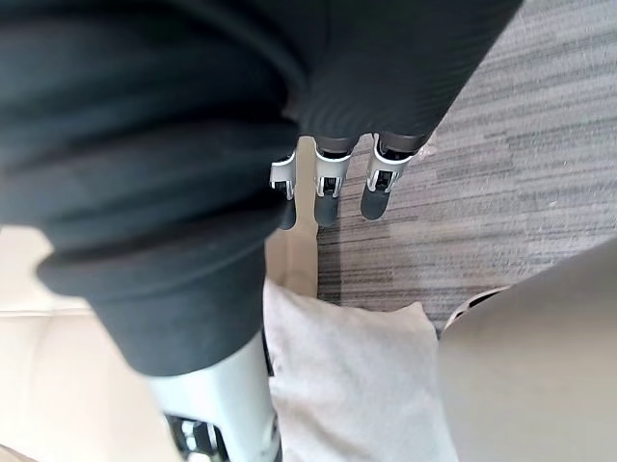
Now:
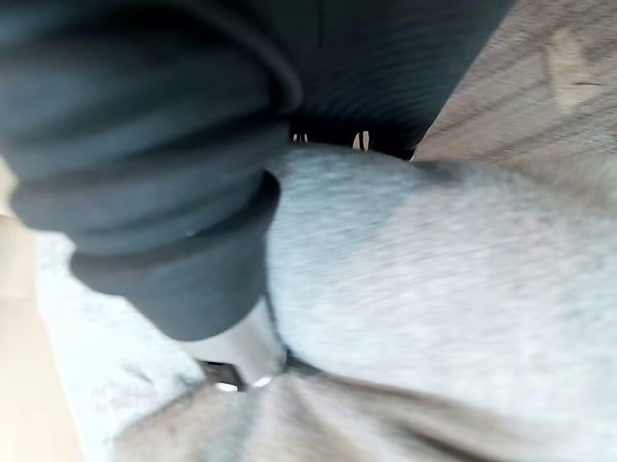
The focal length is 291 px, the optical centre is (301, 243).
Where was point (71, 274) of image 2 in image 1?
on the gripper
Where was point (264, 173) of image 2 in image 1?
on the gripper
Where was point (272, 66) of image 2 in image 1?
on the gripper
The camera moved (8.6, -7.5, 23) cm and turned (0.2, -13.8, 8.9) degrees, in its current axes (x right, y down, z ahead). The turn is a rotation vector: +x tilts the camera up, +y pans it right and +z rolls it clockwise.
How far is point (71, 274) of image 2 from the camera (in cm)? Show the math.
In image 1: it moves with the camera, so can't triangulate
Depth by eye: about 4.9 cm
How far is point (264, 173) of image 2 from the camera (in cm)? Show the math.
In image 1: it moves with the camera, so can't triangulate
Depth by eye: about 5.0 cm
